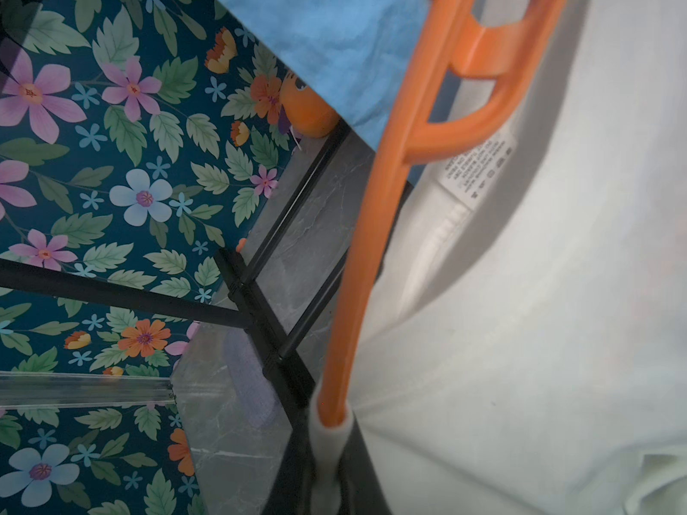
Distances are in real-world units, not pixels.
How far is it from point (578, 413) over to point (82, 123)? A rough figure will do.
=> approximately 55 centimeters
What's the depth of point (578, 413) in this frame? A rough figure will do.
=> approximately 11 centimeters
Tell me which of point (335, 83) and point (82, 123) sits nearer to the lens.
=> point (335, 83)
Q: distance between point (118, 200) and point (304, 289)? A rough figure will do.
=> approximately 32 centimeters
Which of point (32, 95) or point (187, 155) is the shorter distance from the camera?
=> point (32, 95)
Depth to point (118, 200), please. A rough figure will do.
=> approximately 43 centimeters
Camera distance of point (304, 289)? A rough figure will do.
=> approximately 43 centimeters
